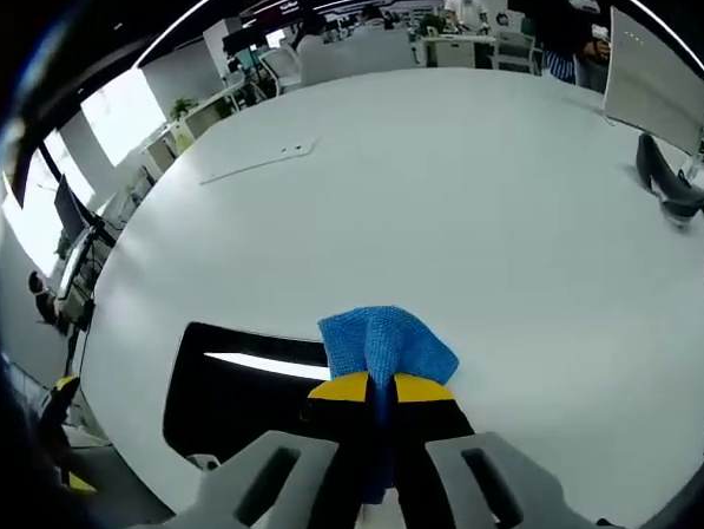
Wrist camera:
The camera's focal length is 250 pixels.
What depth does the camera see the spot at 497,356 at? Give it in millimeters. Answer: 161 mm.
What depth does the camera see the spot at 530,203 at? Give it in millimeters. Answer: 235 mm.
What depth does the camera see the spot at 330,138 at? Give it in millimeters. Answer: 423 mm.
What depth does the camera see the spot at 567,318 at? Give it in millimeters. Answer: 156 mm.
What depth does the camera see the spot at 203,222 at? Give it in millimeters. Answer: 372 mm.
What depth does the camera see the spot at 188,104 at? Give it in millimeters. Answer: 3251 mm.
